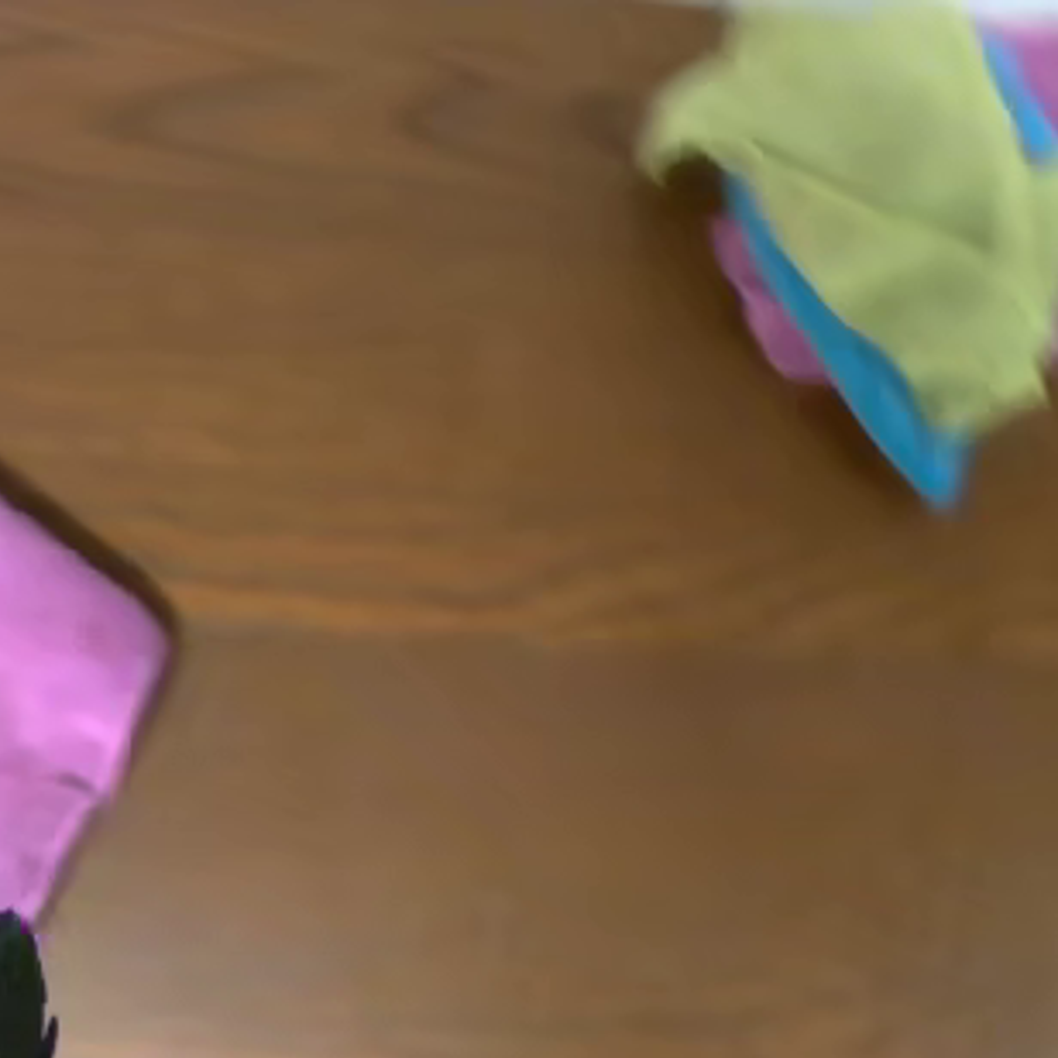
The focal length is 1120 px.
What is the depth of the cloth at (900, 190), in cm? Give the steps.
Actual span ≈ 12.1 cm
Endpoints: (814, 287), (992, 87)
Span in pixels = √((992 - 814)² + (287 - 87)²) = 268 px
Depth = focal length · actual span / span in pixels = 1120 · 12.1 / 268 = 50.6 cm
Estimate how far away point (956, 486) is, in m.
0.550
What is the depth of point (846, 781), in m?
0.507
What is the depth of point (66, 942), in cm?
43.8
